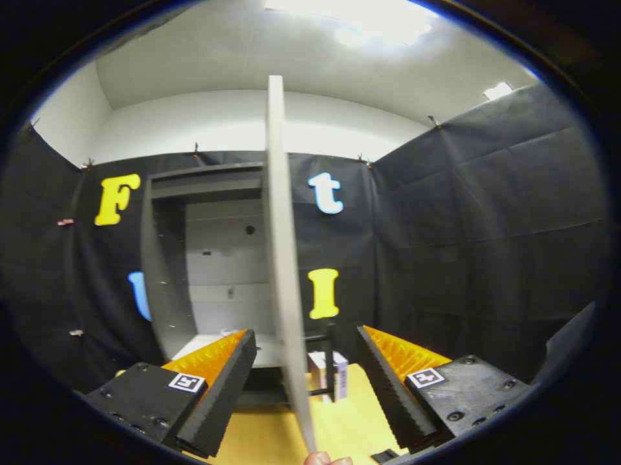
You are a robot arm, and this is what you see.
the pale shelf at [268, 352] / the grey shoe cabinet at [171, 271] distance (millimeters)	423
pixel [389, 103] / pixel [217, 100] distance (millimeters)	1438
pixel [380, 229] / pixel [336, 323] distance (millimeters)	659
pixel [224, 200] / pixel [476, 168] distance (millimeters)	1030
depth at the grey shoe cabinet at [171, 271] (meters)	0.57
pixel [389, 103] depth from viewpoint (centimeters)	148
